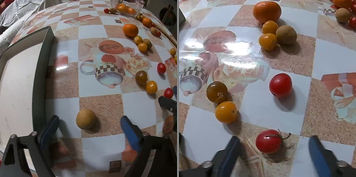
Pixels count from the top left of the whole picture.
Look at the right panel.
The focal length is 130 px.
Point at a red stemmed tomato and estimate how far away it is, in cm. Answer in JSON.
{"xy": [268, 141], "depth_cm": 10.7}
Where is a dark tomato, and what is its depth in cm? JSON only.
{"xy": [217, 91], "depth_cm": 11.9}
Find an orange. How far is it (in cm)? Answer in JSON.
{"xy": [266, 11], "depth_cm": 13.3}
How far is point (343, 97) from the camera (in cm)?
13.2
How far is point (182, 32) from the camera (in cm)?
17.0
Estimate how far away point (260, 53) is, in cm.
14.8
